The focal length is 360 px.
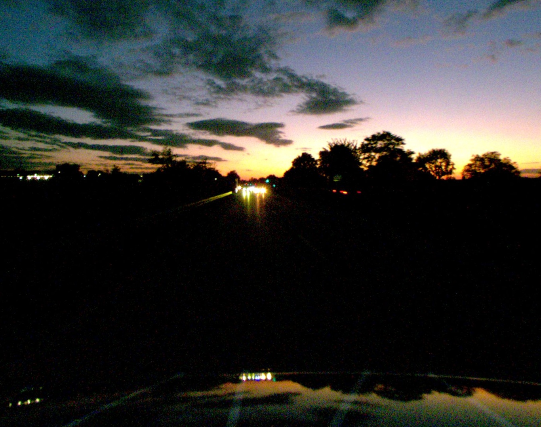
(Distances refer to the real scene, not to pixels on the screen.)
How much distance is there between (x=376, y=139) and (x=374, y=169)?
6493mm

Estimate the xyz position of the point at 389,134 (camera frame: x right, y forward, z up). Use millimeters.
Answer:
(18642, 57642, 12507)

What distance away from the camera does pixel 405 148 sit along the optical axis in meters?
58.6

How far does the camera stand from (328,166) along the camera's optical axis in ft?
255

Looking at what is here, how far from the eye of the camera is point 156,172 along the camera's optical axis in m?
75.7

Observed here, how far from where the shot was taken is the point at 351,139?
77.7 metres

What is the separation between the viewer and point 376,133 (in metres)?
60.9

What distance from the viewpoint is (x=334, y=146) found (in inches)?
2995

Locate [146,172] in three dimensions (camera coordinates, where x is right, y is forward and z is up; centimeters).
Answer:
(-2497, 7061, 814)

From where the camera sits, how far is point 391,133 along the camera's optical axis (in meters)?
56.8

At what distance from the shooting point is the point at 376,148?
56.4 m

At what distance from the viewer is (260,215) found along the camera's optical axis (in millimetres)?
20245

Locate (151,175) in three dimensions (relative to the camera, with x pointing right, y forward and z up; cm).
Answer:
(-2562, 7505, 815)

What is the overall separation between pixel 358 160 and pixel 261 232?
67347mm

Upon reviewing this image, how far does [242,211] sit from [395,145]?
40.6 meters
